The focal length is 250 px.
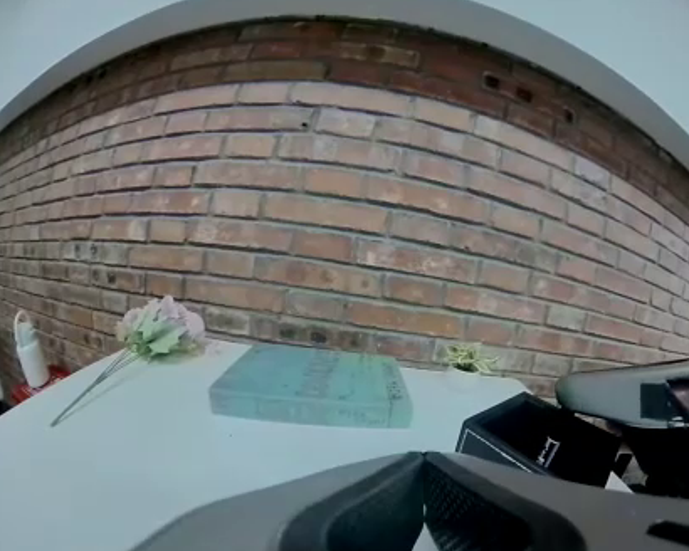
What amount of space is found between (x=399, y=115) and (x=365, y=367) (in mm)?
470

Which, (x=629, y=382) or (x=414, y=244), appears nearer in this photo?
(x=629, y=382)

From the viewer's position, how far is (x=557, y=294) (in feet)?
1.385

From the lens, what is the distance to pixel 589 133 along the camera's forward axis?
0.394m

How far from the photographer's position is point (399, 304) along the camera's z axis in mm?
480

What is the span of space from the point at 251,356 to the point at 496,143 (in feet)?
1.940

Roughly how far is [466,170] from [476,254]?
0.547ft

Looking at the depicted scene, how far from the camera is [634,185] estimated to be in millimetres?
374

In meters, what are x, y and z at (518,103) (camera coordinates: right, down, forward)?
(0.332, -0.392, 0.423)

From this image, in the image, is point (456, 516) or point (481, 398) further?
point (481, 398)

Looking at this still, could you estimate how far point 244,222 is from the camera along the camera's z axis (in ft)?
1.699

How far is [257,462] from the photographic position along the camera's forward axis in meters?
0.215

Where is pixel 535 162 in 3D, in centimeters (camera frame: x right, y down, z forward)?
(37.2, -26.0, 42.3)

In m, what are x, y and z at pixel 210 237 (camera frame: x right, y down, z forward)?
(-0.274, -0.082, 0.531)

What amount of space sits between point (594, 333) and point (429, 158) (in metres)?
0.560

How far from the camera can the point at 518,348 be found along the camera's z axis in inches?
17.35

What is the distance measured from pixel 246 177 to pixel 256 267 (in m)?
0.179

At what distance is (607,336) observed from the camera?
0.398 metres

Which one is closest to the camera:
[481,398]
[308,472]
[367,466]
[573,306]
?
[367,466]

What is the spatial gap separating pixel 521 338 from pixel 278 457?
0.504 metres

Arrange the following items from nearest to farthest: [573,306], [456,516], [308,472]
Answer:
[456,516], [308,472], [573,306]

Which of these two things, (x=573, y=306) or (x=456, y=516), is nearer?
(x=456, y=516)

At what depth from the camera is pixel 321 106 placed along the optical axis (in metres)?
0.486
